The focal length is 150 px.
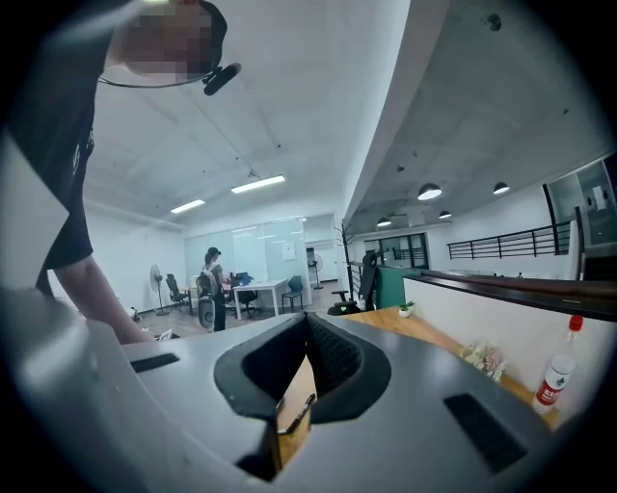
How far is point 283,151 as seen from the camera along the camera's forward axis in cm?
313.5

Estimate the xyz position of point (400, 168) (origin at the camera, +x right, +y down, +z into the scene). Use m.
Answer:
(2.238, -1.833, 2.931)

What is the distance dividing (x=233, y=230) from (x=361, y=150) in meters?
4.007

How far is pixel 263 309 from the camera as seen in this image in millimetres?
3554

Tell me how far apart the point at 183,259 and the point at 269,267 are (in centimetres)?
354.3

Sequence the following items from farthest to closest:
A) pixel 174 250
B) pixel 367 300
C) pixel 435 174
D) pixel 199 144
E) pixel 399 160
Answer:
1. pixel 174 250
2. pixel 435 174
3. pixel 399 160
4. pixel 199 144
5. pixel 367 300

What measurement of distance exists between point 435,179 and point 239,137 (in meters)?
5.788

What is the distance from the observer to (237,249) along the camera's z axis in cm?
408.3

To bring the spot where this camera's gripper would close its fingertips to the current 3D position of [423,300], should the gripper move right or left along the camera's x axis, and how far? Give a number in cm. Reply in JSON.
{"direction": "right", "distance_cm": 62.8}

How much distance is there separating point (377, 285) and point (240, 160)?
3931mm

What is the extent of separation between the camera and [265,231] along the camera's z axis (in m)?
4.046

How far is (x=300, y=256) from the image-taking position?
3861mm

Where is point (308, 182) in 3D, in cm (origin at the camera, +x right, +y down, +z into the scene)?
(0.4, -179.4, 405.8)

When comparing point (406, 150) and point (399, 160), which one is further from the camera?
point (399, 160)

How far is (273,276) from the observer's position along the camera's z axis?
3847 mm

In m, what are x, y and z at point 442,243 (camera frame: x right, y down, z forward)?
(6.093, -0.026, 5.224)

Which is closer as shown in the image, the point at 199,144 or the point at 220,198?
the point at 199,144

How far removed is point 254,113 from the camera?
2.025m

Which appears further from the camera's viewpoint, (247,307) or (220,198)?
(220,198)

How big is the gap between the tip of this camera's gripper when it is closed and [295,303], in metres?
3.795

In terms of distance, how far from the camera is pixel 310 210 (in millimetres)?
3947

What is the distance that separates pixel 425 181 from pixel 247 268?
6.314 meters

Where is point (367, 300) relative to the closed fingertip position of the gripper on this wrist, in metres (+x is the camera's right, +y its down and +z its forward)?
(0.701, 0.612, 1.445)

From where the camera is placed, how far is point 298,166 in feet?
12.134

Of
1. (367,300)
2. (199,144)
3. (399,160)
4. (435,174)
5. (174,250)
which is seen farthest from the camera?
(174,250)

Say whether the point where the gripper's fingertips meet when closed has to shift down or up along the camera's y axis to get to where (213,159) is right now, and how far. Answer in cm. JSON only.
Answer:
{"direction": "up", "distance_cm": 212.3}

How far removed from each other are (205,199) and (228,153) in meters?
2.179
